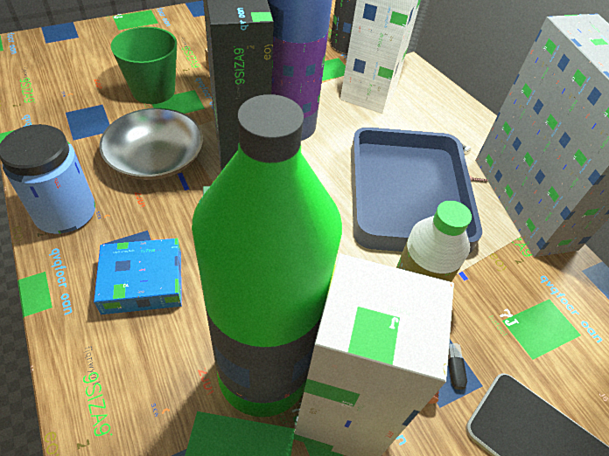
[request] I need to know which is nearer the camera, the bottle at pixel (266, 259) or the cup at pixel (147, 74).
[reply] the bottle
[request] Now determine: point (548, 22) or point (287, 168), which is farther from the camera?
[reply] point (548, 22)
[request] Work out how far point (66, 310) is from the camera's viewpoint. Answer in mm.
[reply] 485 millimeters
[request] Need depth of the box at pixel (235, 47) from the camera. Answer in mm.
[reply] 456 millimeters
[request] Which is closest to the camera between point (514, 154) and point (567, 84)?
[reply] point (567, 84)
[request] Of point (57, 172) and point (394, 416), which has the smaller depth?
[reply] point (394, 416)
[request] Kindly provide the distance between the bottle at pixel (266, 259) and the box at pixel (235, 47). Answer in mm.
[reply] 285 millimeters
